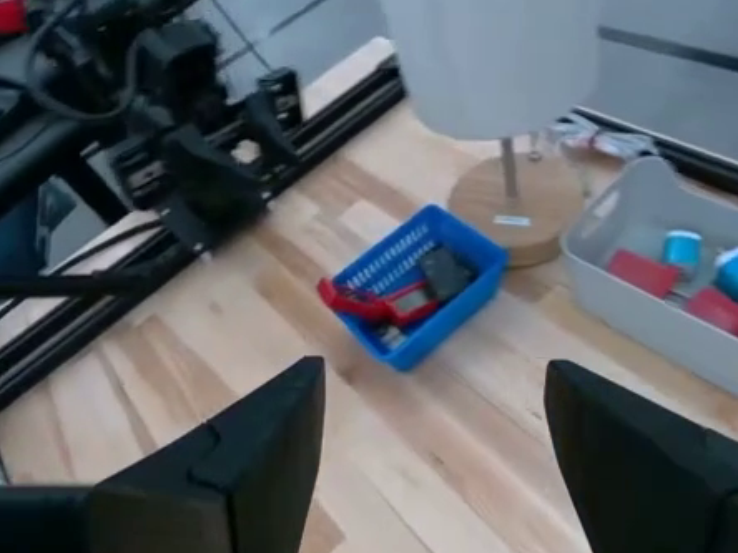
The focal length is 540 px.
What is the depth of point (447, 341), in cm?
52.3
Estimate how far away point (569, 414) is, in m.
0.093
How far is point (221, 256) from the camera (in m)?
0.688
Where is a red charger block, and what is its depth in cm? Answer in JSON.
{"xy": [642, 271], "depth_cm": 47.4}
